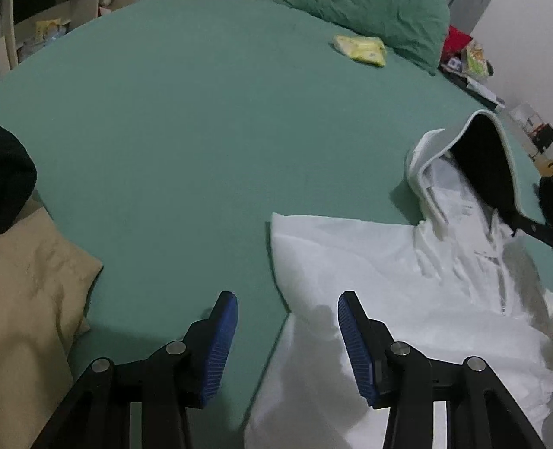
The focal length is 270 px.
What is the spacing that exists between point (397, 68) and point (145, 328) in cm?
73.3

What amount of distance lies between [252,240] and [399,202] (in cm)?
15.1

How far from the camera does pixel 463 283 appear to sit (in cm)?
18.6

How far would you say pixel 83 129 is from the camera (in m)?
0.180

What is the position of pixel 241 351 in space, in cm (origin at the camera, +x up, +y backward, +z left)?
(-6.8, -13.0, 1.9)

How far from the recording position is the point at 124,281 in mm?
132

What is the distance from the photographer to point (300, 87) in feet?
1.006

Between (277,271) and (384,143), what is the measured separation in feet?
0.724

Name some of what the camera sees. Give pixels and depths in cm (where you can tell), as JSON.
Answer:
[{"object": "beige cloth", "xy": [10, 313]}, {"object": "white hooded garment", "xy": [377, 282], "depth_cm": 16.8}]

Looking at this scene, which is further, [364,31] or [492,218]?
[364,31]

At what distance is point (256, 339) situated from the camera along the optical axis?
136 mm

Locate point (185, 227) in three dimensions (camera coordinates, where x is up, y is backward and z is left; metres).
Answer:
(-0.002, -0.162, 0.058)

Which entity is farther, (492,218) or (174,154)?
(492,218)

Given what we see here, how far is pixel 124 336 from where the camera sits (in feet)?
0.379

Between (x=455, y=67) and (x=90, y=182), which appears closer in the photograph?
(x=90, y=182)

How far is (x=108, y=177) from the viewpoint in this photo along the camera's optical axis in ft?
0.539

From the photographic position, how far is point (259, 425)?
10.8 cm

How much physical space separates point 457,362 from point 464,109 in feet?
2.442
